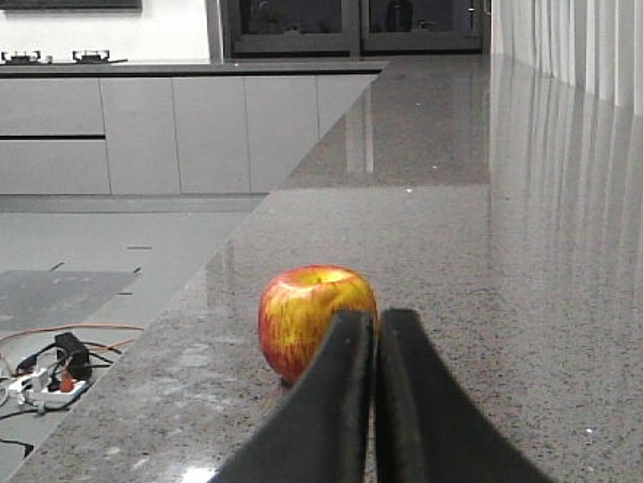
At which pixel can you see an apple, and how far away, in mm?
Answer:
[304, 317], 413 millimeters
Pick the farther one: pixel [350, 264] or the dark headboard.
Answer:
not in this picture
